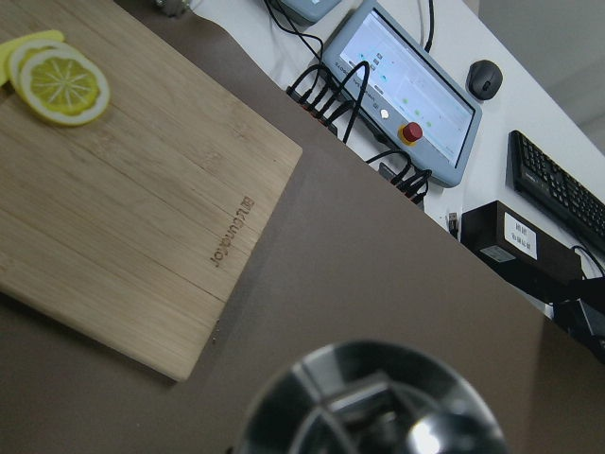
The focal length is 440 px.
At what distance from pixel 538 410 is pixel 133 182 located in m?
0.524

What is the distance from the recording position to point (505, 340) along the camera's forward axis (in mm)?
534

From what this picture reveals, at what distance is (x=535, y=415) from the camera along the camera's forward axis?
52.2 cm

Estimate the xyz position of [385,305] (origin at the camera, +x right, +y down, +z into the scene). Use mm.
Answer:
(84, 83, 449)

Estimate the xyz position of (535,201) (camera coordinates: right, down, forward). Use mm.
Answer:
(461, -47, 868)

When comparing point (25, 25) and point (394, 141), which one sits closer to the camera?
point (25, 25)

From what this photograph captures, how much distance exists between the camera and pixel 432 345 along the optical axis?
0.467 metres

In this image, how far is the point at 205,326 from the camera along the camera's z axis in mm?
327

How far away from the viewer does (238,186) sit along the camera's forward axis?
379mm

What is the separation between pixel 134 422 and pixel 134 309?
76 millimetres

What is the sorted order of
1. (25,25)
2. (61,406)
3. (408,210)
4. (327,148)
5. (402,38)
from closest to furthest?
1. (61,406)
2. (25,25)
3. (327,148)
4. (408,210)
5. (402,38)

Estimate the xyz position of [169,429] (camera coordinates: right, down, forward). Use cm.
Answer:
(-9.5, 14.4, 30.8)

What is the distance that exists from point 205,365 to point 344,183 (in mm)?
235

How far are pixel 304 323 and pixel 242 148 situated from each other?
6.61 inches

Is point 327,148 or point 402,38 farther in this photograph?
point 402,38

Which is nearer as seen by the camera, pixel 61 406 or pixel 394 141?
pixel 61 406

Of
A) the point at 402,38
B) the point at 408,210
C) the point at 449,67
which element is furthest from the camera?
the point at 449,67

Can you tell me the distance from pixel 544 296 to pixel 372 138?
15.68 inches

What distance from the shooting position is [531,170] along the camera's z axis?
0.854 m

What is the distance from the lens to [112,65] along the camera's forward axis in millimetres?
351

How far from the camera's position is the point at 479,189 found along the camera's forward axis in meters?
0.780

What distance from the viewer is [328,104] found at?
0.568 m

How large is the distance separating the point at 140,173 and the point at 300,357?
0.661 feet
